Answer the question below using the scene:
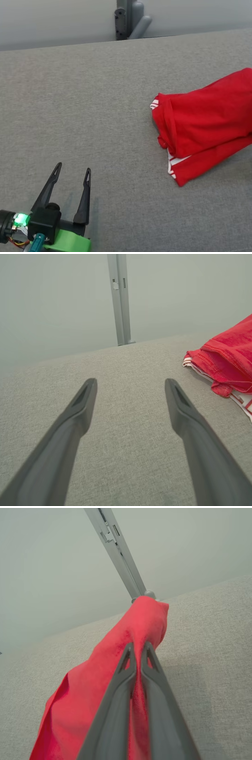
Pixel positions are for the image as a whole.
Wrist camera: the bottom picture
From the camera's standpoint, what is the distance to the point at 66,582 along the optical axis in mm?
722

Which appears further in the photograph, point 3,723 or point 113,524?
point 113,524

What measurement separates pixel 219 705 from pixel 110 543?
0.59 m

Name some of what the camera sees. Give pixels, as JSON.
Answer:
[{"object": "red cloth", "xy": [105, 676]}]

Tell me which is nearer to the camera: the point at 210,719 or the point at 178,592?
the point at 210,719

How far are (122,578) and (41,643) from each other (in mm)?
380

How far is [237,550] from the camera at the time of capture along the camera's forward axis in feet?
1.81

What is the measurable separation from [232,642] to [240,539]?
49.4 cm

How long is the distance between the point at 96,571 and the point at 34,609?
39.5 cm

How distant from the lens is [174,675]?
228 mm

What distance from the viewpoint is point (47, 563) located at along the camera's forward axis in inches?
26.69

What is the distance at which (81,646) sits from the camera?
38.6cm

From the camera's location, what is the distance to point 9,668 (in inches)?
18.71

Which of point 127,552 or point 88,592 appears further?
point 88,592

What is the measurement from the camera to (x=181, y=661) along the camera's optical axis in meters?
0.24

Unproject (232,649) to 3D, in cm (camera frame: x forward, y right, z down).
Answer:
(21.9, 13.9, 2.0)

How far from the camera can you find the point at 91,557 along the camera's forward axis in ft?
2.10

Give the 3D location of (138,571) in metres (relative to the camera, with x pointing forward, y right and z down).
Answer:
(0.659, 0.047, -0.239)
